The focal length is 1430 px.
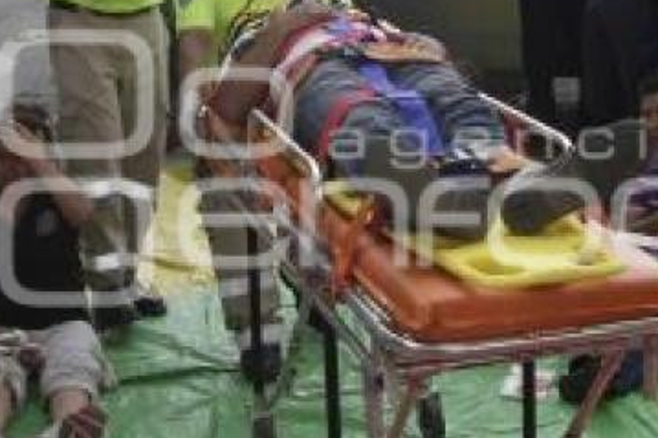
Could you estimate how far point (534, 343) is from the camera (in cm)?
264

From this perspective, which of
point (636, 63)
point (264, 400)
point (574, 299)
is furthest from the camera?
point (636, 63)

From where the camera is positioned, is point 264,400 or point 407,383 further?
point 264,400

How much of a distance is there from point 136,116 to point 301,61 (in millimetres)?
1878

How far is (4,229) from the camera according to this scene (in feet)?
14.3

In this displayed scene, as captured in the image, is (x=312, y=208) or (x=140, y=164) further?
(x=140, y=164)

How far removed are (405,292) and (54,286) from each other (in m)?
2.07

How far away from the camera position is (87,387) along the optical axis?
4.19 metres

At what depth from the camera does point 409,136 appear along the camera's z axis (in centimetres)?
306

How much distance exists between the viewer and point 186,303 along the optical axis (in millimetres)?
5378

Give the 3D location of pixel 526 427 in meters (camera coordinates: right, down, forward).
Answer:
(0.48, 0.51, 3.49)

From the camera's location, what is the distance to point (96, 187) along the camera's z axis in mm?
5102

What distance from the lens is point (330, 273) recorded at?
9.57ft

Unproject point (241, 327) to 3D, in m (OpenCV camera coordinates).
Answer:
(-0.28, 0.34, 4.56)

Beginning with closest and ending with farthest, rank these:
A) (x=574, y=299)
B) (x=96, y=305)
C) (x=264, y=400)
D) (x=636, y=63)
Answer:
(x=574, y=299)
(x=264, y=400)
(x=96, y=305)
(x=636, y=63)

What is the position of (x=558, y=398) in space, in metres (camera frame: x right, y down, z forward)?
(0.70, 0.55, 4.38)

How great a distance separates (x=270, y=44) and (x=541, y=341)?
1.37m

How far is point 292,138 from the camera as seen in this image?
11.2 ft

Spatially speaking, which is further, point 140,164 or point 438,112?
point 140,164

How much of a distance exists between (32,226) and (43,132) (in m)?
0.30

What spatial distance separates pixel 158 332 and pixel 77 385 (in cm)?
93

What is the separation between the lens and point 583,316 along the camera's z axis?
2682 mm

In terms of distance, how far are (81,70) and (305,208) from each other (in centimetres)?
226
